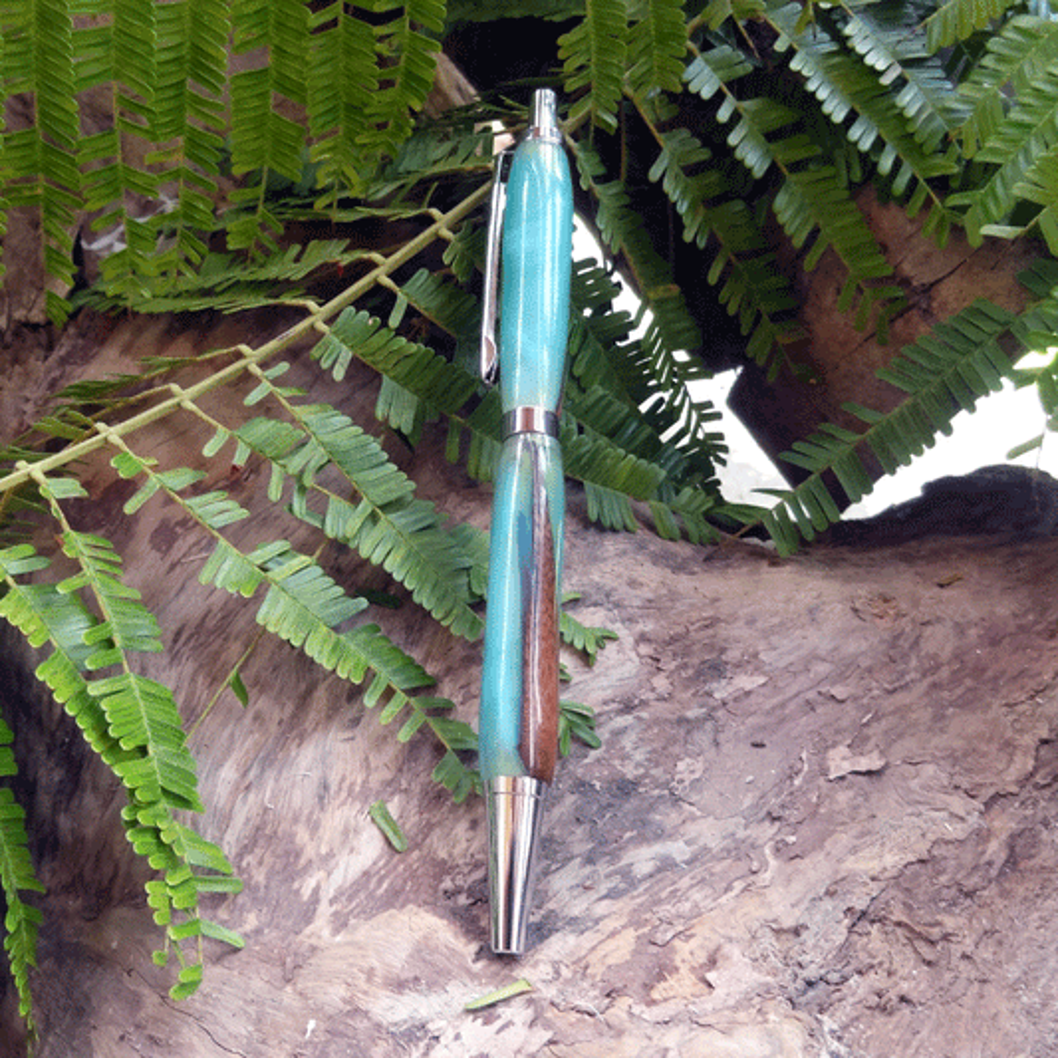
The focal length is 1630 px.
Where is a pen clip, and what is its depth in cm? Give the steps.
Position in the image: (493, 270)
Edge pixels: (485, 384), (501, 151)
Span in pixels = sqrt((501 - 485)^2 + (384 - 151)^2) = 234 px
Actual span: about 3.7 cm
Depth = focal length * actual span / span in pixels = 1630 * 3.7 / 234 = 25.8 cm
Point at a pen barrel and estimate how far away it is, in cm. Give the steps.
Position in the image: (525, 612)
Edge pixels: (517, 775), (532, 433)
Span in pixels = sqrt((532 - 517)^2 + (775 - 433)^2) = 342 px
Actual span: about 5.1 cm
Depth = focal length * actual span / span in pixels = 1630 * 5.1 / 342 = 24.3 cm
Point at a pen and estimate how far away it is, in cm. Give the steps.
Position in the image: (527, 507)
Edge pixels: (515, 953), (538, 90)
Span in pixels = sqrt((538 - 515)^2 + (953 - 90)^2) = 863 px
Actual span: about 13.1 cm
Depth = focal length * actual span / span in pixels = 1630 * 13.1 / 863 = 24.7 cm
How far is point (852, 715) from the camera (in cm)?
24.8
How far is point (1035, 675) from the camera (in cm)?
24.7
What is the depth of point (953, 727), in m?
0.244
